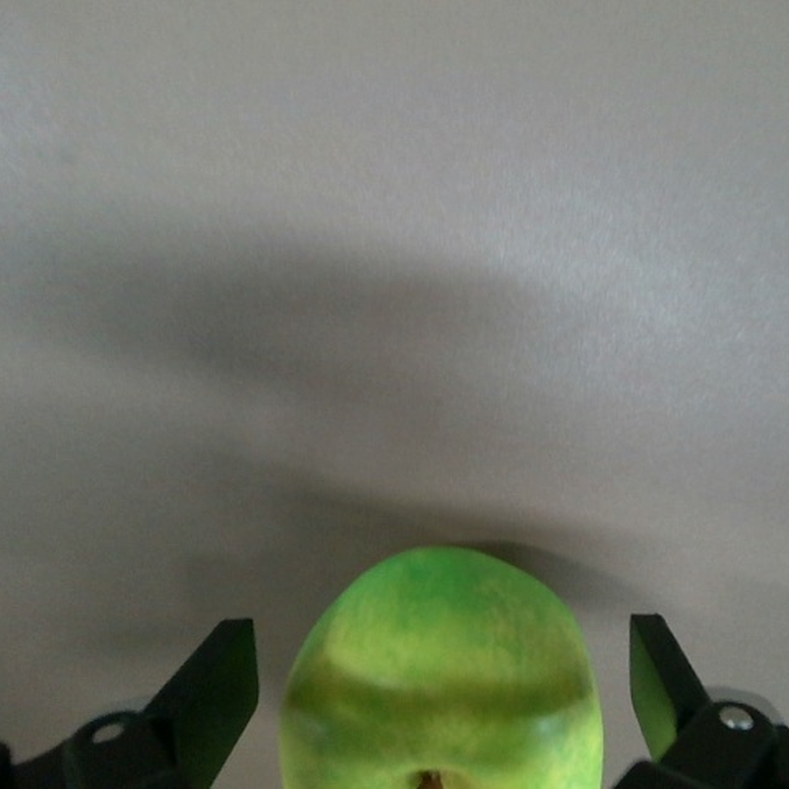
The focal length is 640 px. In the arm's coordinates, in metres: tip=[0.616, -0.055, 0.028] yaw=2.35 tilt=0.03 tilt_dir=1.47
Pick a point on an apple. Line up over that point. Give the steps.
Apple: at (438, 689)
Going straight down, the gripper lands at: (443, 628)
Error right in the image ≈ -0.001 m
Error up in the image ≈ 0.001 m
Image right, in the arm's axes = (cos(yaw), sin(yaw)) = (cos(2.35), sin(2.35)) = (-0.703, 0.711)
Image up, in the arm's axes = (-sin(yaw), cos(yaw)) = (-0.711, -0.703)
Move = error right × image right + error up × image up = -0.001 × (-0.703, 0.711) + 0.001 × (-0.711, -0.703) = (0.000, -0.001) m
Goal = tip + move = (0.616, -0.055) + (0.000, -0.001) = (0.616, -0.056) m
Length of the move = √(0.000² + (-0.001)²) = 0.001 m
Lined up before the move (within 0.02 m)? 0.001 < 0.02, so yes
